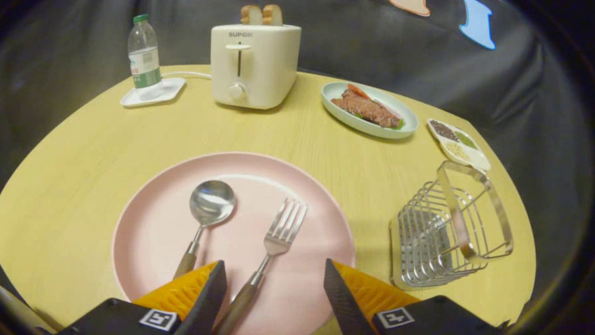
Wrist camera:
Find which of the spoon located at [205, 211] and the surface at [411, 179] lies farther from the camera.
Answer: the surface at [411, 179]
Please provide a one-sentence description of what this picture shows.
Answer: The picture shows a gripper's view of a round yellow table set with a pink plate holding a spoon and a fork, along with a toaster, a bottle, a dish of food, a small divided dish and a metal wire basket.
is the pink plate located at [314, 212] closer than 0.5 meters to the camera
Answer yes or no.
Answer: yes
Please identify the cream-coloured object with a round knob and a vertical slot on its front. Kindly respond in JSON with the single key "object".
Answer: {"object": "toaster"}
